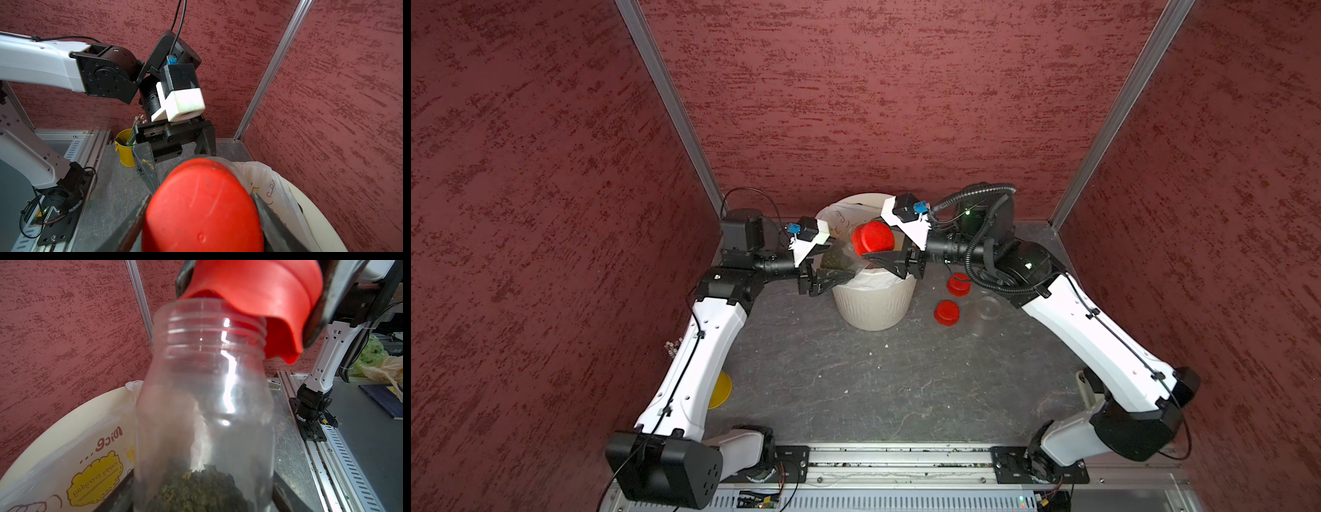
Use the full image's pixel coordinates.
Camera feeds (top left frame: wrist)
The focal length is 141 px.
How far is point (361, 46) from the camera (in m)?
0.386
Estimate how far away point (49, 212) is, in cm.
39.1
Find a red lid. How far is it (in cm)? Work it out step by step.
Position in the image: (203, 206)
Opposite edges: (148, 205), (254, 205)
Apparent span = 254 − 148 = 106 px
Actual span ≈ 5.8 cm
Distance from the camera = focal length × actual span / apparent span = 141 × 5.8 / 106 = 7.7 cm
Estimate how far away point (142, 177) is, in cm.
19.7
